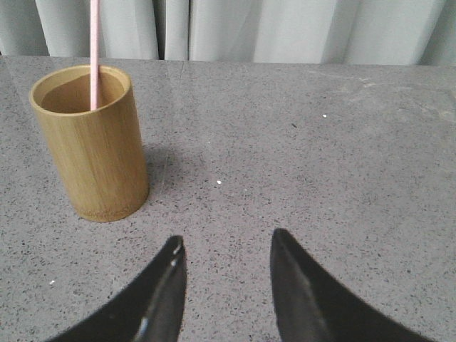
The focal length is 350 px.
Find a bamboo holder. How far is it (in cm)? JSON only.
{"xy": [95, 149], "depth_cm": 28.4}
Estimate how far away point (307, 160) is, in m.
0.43
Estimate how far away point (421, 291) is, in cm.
30.6
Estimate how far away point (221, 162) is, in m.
0.42
